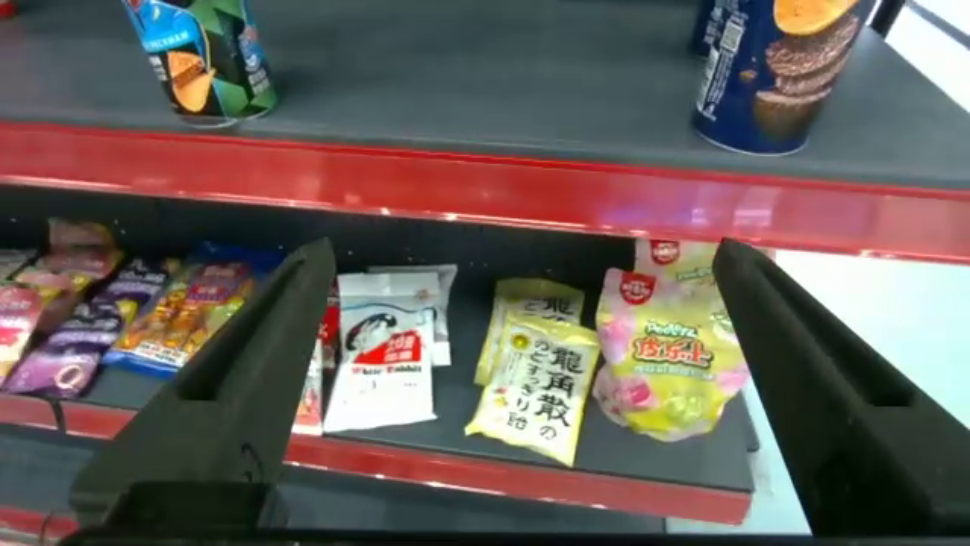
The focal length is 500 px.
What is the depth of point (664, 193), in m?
0.282
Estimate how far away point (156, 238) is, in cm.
85.2
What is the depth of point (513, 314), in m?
0.715
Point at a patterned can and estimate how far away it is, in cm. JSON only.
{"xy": [779, 52], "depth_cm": 24.7}
